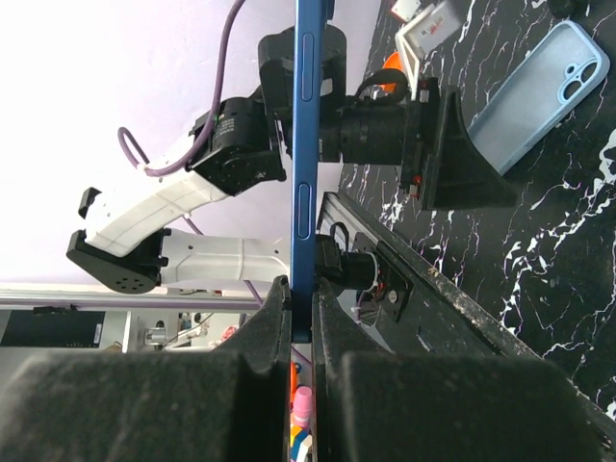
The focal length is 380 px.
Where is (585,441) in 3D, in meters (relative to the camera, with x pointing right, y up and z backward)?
(0.022, -0.017, -0.030)

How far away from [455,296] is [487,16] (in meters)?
0.328

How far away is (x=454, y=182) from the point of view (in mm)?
318

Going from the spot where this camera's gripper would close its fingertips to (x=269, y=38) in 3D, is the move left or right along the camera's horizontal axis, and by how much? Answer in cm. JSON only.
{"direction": "left", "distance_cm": 2.8}

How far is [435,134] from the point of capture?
0.976ft

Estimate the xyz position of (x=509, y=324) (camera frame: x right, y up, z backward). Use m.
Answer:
(0.198, -0.089, -0.369)

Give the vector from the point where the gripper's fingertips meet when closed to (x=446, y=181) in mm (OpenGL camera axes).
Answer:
(117, 65, -167)

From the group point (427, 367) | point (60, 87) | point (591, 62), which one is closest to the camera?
point (427, 367)

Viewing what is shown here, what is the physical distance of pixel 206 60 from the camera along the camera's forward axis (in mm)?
711

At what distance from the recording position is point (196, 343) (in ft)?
4.866

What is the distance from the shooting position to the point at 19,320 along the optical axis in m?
0.860

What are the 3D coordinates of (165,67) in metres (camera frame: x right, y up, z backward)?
(-0.268, 0.312, -0.699)

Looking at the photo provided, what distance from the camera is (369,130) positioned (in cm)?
32.8

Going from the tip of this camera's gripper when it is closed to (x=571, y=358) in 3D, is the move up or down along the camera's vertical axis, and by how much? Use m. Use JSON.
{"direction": "down", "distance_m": 0.083}

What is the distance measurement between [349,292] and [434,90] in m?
0.469

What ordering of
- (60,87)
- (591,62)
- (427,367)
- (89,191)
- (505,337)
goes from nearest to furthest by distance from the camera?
(427,367) < (591,62) < (505,337) < (89,191) < (60,87)

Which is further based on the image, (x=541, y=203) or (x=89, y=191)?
(x=89, y=191)

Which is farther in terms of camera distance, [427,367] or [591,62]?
[591,62]

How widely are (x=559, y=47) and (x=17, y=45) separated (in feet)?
2.605

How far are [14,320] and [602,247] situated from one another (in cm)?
108.7

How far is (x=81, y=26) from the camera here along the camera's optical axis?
2.110 ft

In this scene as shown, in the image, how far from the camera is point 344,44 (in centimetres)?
27.9

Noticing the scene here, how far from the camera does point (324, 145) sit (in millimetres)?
340

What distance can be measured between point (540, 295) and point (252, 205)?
0.626 meters

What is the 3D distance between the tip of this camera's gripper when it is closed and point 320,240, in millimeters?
425
